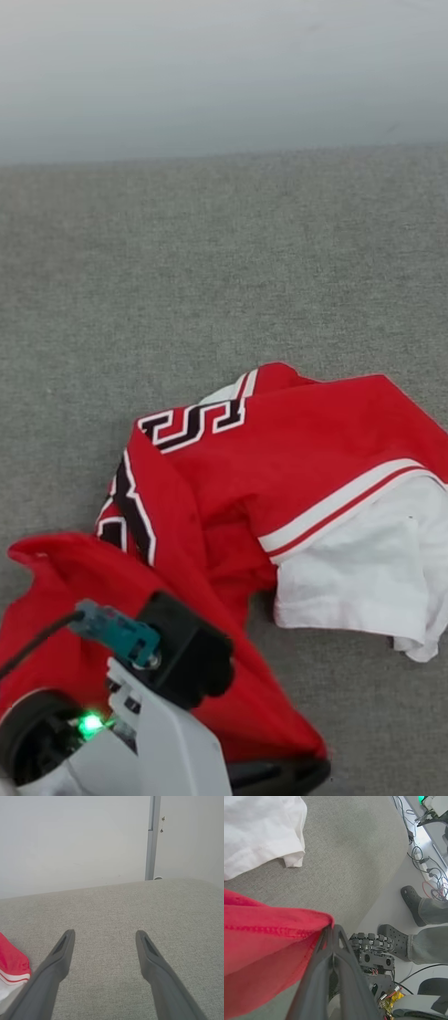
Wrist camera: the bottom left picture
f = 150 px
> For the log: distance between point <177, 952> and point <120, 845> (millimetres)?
~408 millimetres
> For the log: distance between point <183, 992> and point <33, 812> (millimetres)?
~539 millimetres
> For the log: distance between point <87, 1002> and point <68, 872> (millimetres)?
~454 millimetres
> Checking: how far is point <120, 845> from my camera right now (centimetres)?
~52.3 centimetres
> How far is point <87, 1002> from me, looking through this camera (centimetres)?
~18.1 centimetres
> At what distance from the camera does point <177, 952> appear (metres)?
~0.229 metres
